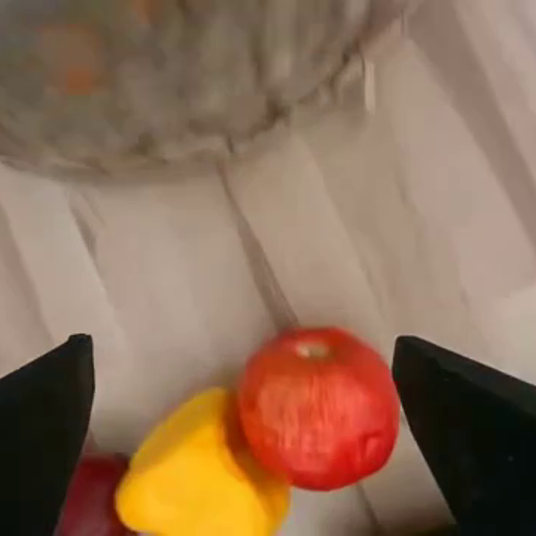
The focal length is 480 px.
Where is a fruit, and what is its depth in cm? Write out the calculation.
Pixel: (317, 386)
Edge pixels: (318, 329), (318, 489)
Apparent size = 489 - 329 = 160 px
Real size ≈ 7.1 cm
Depth = focal length × real size / apparent size = 480 × 7.1 / 160 = 21.3 cm
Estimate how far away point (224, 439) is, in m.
0.22
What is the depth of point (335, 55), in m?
0.24
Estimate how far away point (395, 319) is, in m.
0.26
